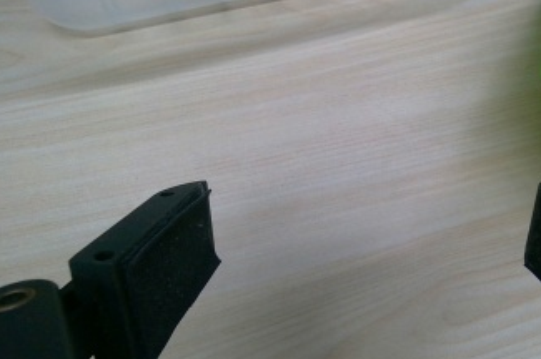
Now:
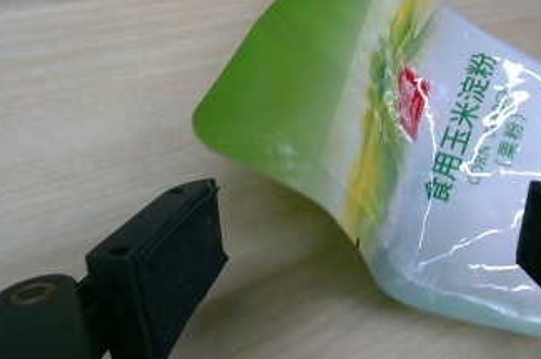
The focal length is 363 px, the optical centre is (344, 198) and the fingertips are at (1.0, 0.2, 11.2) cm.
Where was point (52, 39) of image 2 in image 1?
[379, 50]
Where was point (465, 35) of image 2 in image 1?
out of view
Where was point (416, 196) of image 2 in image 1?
out of view
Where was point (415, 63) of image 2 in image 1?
out of view
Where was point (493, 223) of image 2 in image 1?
out of view
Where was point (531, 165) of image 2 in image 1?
out of view
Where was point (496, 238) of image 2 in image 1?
out of view
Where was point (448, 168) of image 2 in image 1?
out of view
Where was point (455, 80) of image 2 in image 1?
out of view
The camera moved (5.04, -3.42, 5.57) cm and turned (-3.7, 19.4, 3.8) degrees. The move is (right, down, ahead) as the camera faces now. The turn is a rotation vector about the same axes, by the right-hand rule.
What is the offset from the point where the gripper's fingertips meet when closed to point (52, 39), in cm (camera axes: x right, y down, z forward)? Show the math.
In image 1: (379, 50)
Lens distortion: small
With the camera's turn undone = (379, 50) rotated by (3.7, -19.4, -3.8) degrees = (242, 19)
Shift in x = 242 − 52 = 190 px
Pixels from centre = 242 − 344 = -102 px
Depth = (focal length × move right − pixels from centre × move ahead) ÷ shift = (363 × 5.04 − (-102) × 5.57) ÷ 190 = (1829.52 − (-568.14)) ÷ 190 = 2397.66 ÷ 190 = 12.6 cm
Right of the camera ≈ -10.3 cm
Down from the camera ≈ -5.6 cm
From the fingertips = (right, down, depth) − fingertips = (-10.3, -5.6, 12.6) − (1.0, 0.2, 11.2) = (-11.3, -5.8, 1.4) cm
Between the fingers? no
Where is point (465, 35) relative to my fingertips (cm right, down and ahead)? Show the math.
In image 1: out of view, so can't triangulate
Estimated depth ≈ 16.9 cm
Right of the camera = (x − centre x) × depth ÷ focal length = (465 − 344) × 16.9 ÷ 363 = 5.6 cm
Down from the camera = (y − centre y) × depth ÷ focal length = (35 − 198) × 16.9 ÷ 363 = -7.6 cm
From the fingertips = (right, down, depth) − fingertips = (5.6, -7.6, 16.9) − (1.0, 0.2, 11.2) = (4.6, -7.8, 5.7) cm
Between the fingers? no
